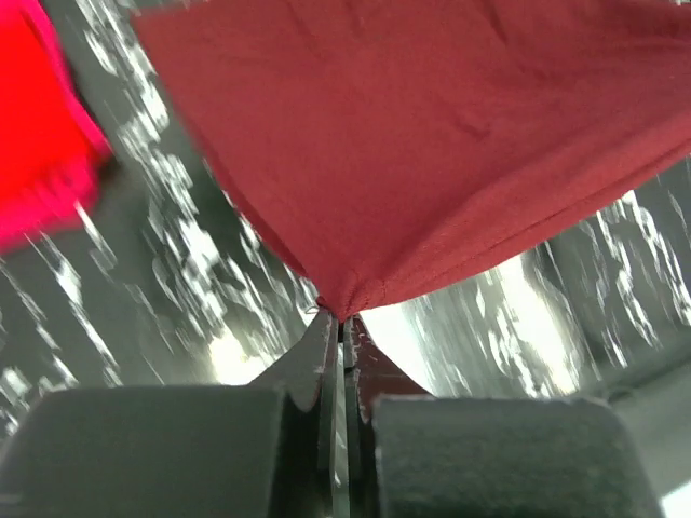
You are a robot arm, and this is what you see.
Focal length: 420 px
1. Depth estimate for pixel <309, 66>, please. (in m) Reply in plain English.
Relative to the camera, pixel <309, 66> sits at a depth of 0.30 metres.
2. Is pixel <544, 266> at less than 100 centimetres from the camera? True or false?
true
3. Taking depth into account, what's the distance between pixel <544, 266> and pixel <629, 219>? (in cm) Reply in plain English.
The vector from pixel <544, 266> to pixel <629, 219> has a length of 13 centimetres.
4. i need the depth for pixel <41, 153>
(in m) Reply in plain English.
Pixel <41, 153> has a depth from the camera of 0.37 metres.
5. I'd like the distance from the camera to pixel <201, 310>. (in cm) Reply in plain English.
Measured from the camera, pixel <201, 310> is 41 centimetres away.
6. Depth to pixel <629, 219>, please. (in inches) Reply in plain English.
From the viewpoint of this photo, pixel <629, 219> is 19 inches away.
